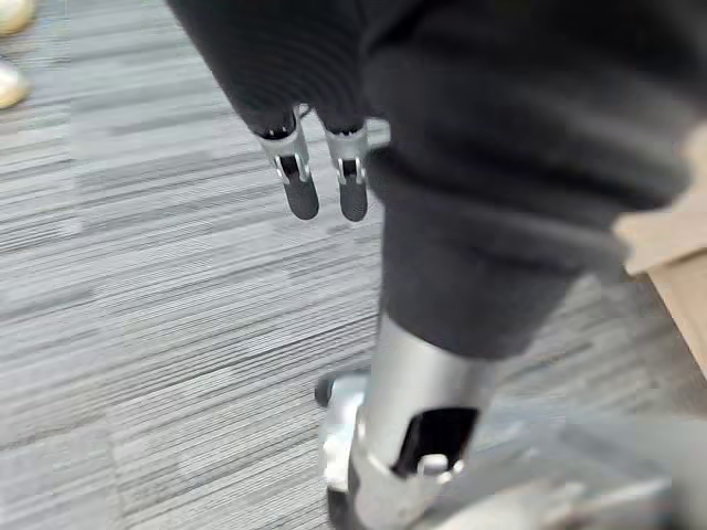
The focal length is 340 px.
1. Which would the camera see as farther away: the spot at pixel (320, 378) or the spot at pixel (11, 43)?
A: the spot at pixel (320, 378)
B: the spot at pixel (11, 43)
B
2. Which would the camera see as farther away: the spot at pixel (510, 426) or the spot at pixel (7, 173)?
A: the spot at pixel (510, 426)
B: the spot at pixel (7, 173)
B
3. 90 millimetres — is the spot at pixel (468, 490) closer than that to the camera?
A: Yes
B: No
B
